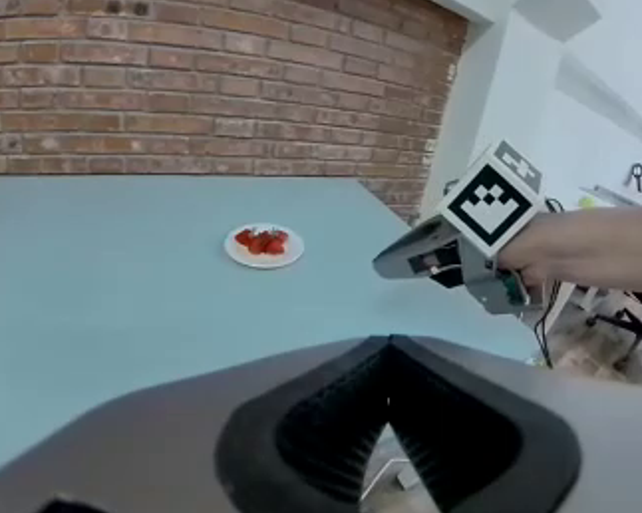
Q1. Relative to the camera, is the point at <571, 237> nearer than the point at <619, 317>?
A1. yes

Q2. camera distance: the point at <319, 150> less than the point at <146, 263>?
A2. no

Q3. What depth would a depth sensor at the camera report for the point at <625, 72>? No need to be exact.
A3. 107 centimetres, roughly.

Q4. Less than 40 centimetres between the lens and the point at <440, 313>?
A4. no

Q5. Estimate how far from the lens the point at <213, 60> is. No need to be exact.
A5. About 70 centimetres.

